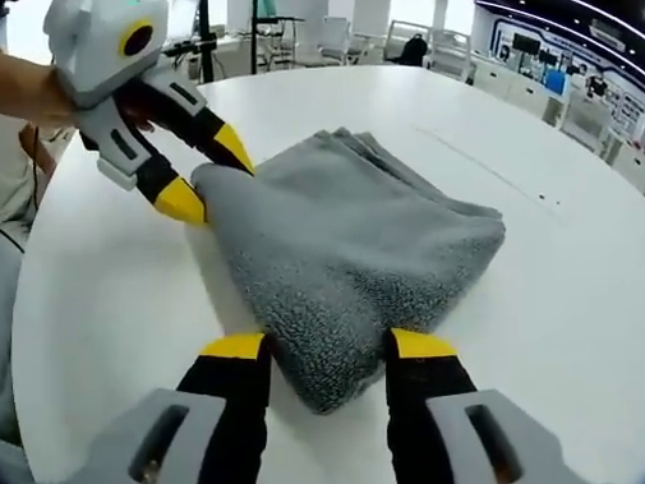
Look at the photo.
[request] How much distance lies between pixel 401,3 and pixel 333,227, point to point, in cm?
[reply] About 568.5 cm.
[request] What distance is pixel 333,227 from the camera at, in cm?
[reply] About 16.8 cm.
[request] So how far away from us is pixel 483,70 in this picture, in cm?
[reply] About 187.9 cm.
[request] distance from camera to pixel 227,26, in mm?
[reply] About 3059 mm.
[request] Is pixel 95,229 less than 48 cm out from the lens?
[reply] Yes.
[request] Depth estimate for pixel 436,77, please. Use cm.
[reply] About 76.2 cm.
